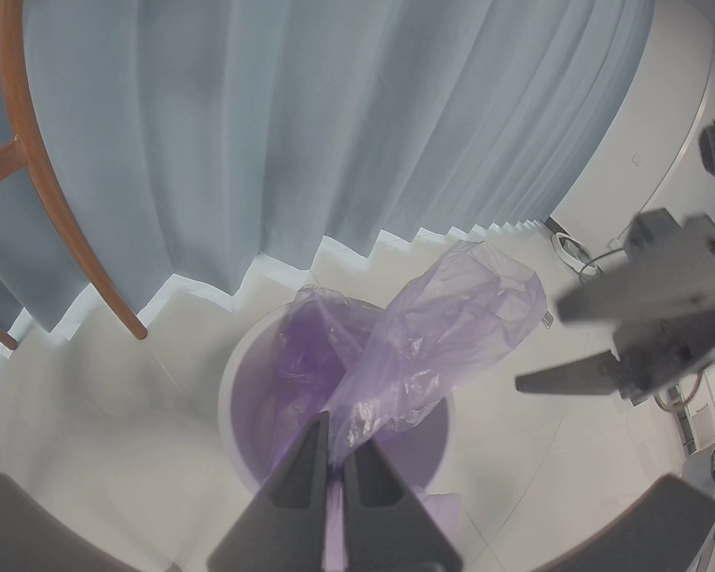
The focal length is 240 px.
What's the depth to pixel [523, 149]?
~0.71 meters
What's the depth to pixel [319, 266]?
~0.62 meters
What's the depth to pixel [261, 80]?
~0.24 meters
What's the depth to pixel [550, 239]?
~1.53 meters
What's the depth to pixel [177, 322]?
~0.40 meters
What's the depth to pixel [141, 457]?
~0.24 meters
